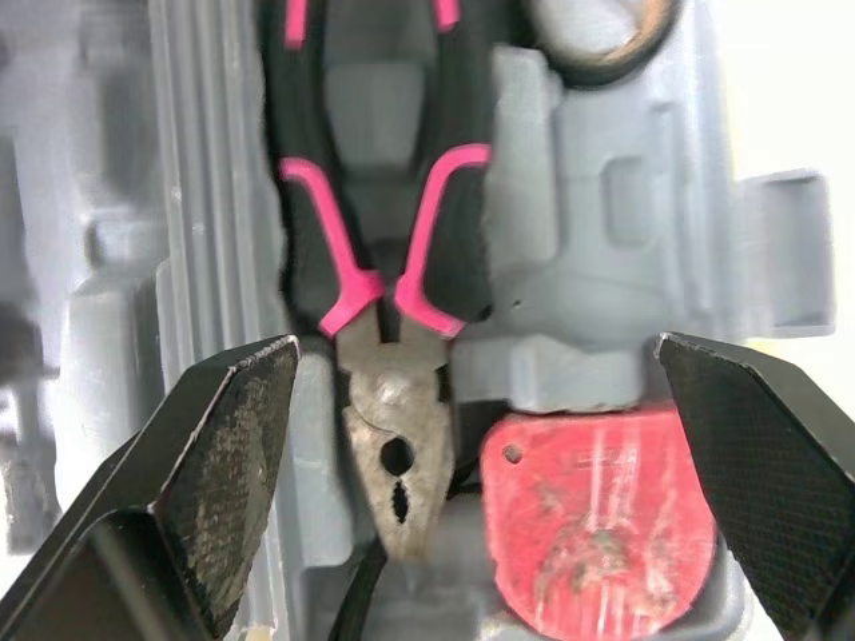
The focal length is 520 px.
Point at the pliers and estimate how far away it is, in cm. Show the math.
Position in the image: (390, 327)
Opposite edges: (285, 279), (486, 279)
Size in pixels = 486 - 285 = 201 px
Physical size: about 4.8 cm
Depth = focal length * physical size / size in pixels = 520 * 4.8 / 201 = 12.4 cm
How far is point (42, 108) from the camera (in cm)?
13.3
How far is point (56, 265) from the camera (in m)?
0.13
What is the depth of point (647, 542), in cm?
12.4
